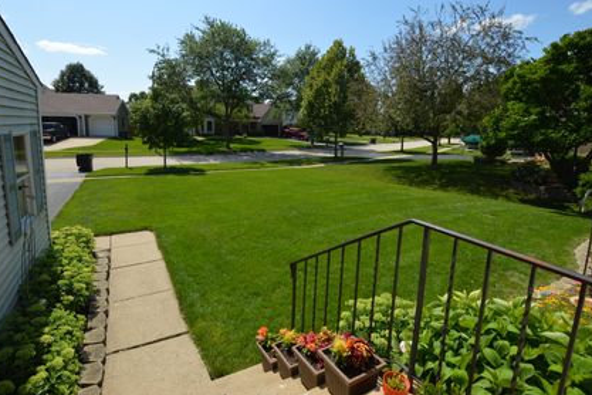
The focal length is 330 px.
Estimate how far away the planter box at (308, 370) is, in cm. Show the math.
Opposite edges: (297, 348), (306, 389)
Actual size ≈ 33.7 cm
Apparent size = √((306 - 297)² + (389 - 348)²) = 42 px
Distance from the camera = focal length × actual size / apparent size = 330 × 33.7 / 42 = 264.8 cm
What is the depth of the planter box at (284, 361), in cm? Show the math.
Opposite edges: (276, 343), (283, 379)
Actual size ≈ 33.4 cm
Apparent size = √((283 - 276)² + (379 - 343)²) = 37 px
Distance from the camera = focal length × actual size / apparent size = 330 × 33.4 / 37 = 297.9 cm
